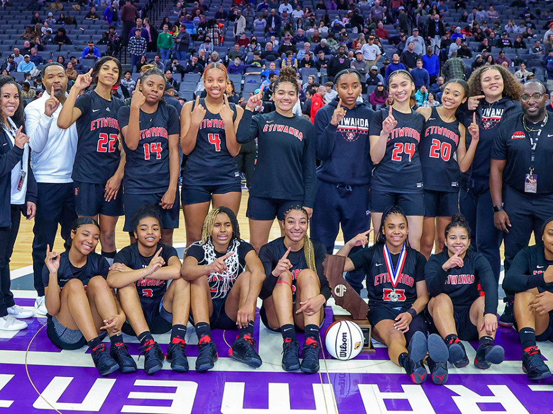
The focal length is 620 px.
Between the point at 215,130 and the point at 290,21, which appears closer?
the point at 215,130

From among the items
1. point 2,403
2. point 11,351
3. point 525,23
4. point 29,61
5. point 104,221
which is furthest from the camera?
point 525,23

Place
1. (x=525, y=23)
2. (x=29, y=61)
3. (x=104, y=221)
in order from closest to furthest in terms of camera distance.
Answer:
(x=104, y=221) < (x=29, y=61) < (x=525, y=23)

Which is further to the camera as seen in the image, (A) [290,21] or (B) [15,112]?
(A) [290,21]

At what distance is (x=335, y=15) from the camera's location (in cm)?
1864

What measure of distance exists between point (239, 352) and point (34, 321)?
5.25 feet

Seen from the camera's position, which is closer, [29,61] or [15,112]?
[15,112]

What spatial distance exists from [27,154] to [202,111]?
119cm

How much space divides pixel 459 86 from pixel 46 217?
9.87 ft

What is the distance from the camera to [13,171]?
3.88 meters

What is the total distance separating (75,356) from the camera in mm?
3692

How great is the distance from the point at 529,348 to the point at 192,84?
11.7m

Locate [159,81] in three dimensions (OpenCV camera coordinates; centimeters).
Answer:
(-80, -85, 422)

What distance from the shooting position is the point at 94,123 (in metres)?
4.20

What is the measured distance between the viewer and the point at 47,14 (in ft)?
66.2

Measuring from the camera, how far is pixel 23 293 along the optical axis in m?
4.79

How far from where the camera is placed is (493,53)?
1629 centimetres

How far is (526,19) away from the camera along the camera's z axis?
62.2 ft

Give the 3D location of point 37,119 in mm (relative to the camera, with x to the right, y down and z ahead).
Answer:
(-1600, -589, 4108)

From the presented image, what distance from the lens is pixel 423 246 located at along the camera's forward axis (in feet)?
15.2

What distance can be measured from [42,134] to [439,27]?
15060 mm

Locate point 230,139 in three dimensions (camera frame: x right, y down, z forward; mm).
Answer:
(-318, -469, 4314)

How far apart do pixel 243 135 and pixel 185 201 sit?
2.04 feet
